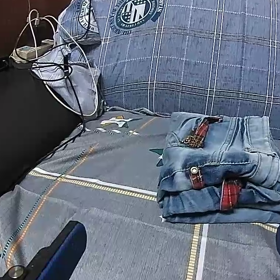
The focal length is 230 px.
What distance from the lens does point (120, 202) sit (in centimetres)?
29.9

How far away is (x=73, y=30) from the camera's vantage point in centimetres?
54.6

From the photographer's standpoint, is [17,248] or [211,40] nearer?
[17,248]

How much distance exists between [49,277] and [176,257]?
0.621ft

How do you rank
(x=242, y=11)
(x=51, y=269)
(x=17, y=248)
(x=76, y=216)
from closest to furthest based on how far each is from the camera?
(x=51, y=269), (x=17, y=248), (x=76, y=216), (x=242, y=11)

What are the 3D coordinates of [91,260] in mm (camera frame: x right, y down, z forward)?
(-60, 132, 226)

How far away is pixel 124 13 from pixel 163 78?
0.729 ft

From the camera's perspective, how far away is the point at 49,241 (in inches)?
9.63

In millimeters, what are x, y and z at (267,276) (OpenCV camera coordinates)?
(136, 152, 187)

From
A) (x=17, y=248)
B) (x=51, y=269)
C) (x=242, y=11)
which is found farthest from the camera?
(x=242, y=11)

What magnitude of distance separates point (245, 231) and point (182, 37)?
47.0 cm

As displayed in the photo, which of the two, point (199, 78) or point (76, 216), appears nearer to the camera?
point (76, 216)

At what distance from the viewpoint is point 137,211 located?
0.285 m

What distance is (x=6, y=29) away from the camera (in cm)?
49.3

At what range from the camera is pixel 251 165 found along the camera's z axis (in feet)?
0.783

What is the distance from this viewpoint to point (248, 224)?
24.8 centimetres

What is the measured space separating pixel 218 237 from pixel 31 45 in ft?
2.119

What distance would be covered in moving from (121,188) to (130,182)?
2.0 cm

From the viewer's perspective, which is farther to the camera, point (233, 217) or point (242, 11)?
point (242, 11)

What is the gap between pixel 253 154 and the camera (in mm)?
256

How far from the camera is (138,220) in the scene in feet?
0.893

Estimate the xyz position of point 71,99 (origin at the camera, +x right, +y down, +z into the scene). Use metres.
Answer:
(-0.159, -0.094, 0.501)

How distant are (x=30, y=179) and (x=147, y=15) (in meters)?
0.482
